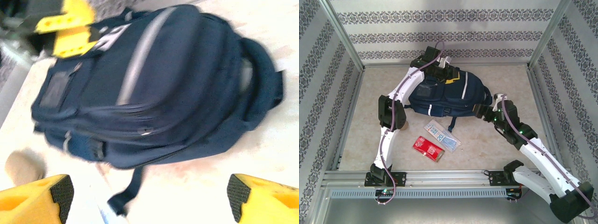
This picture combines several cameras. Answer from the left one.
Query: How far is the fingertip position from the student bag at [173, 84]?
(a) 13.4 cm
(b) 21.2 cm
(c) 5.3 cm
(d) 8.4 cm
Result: a
